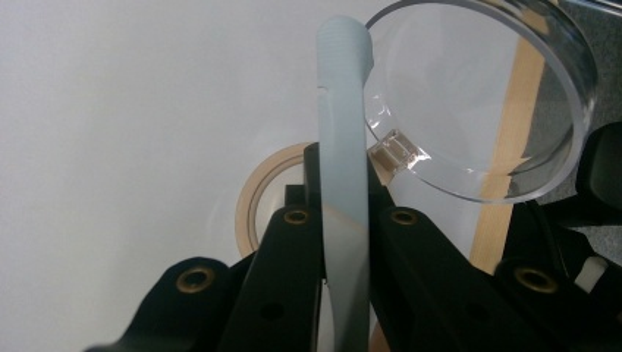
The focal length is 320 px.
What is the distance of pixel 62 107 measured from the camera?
25.0 cm

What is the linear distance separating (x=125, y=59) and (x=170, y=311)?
26.8 centimetres

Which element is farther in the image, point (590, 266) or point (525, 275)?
point (590, 266)

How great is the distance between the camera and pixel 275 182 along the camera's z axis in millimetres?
159

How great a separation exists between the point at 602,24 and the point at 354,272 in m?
1.440

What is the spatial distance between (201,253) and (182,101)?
12.0 centimetres

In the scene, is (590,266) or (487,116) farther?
(590,266)

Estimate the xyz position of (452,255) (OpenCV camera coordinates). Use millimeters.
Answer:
(29, 17, 66)

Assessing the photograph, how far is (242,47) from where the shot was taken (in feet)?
0.867

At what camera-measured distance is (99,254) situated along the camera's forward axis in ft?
0.772

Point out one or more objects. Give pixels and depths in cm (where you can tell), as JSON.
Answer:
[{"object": "clear round lid", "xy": [483, 94]}, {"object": "pale blue strip", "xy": [344, 147], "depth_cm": 8.0}, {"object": "container", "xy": [254, 209], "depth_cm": 15.3}]

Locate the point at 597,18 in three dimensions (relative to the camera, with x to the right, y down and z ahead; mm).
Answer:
(938, -516, 1037)

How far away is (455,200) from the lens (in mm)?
254

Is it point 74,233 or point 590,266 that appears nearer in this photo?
point 74,233

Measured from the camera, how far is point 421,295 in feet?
0.187

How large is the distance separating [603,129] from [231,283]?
385 millimetres

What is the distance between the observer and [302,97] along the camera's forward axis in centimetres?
26.1

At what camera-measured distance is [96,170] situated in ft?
0.801
